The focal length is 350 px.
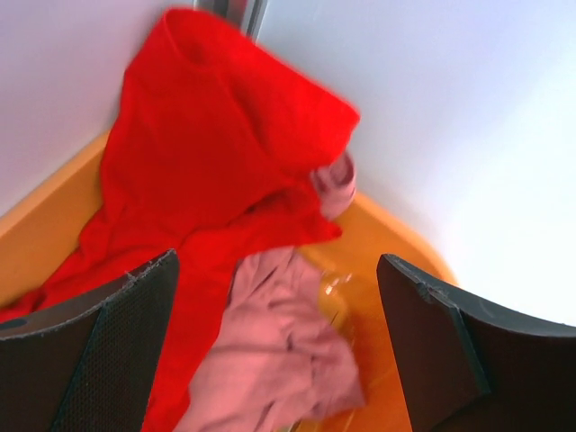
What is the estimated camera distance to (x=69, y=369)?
73mm

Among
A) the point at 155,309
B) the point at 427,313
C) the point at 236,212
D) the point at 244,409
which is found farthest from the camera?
the point at 244,409

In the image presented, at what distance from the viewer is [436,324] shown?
0.312 ft

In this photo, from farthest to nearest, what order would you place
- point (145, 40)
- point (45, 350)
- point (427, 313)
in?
point (145, 40) → point (427, 313) → point (45, 350)

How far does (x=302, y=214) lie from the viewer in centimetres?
24.8

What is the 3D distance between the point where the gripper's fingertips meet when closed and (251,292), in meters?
0.181

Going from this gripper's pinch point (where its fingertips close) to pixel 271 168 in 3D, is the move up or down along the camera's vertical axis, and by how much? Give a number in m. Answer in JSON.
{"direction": "up", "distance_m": 0.049}

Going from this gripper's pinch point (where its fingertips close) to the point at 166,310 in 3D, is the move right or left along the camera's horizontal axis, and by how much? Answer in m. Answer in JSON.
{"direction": "left", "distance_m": 0.043}

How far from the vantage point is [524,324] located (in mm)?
74

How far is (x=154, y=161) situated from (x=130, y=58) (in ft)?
0.218

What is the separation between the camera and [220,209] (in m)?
0.255

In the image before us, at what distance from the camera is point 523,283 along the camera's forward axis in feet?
0.867

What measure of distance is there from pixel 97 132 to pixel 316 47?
5.53 inches

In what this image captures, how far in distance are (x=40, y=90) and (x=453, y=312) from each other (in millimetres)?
177

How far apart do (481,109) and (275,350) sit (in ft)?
0.807

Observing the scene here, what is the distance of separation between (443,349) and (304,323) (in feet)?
0.809

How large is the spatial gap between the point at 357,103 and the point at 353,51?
34 millimetres

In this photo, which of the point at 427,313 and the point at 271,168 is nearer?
the point at 427,313

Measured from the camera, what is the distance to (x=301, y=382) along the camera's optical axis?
0.990 feet

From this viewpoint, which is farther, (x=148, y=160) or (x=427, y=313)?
(x=148, y=160)

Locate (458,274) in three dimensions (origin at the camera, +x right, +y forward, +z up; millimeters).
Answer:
(144, 298, -47)

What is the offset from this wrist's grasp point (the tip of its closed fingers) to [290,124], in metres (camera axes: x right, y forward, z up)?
(0.004, 0.055, 0.072)

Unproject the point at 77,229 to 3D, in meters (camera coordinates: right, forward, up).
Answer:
(-0.143, 0.237, -0.008)

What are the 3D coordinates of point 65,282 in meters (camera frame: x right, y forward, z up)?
(-0.158, 0.248, -0.045)

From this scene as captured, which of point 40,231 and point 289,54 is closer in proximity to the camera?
point 40,231

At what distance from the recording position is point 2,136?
14.6 centimetres

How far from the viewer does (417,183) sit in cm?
24.7
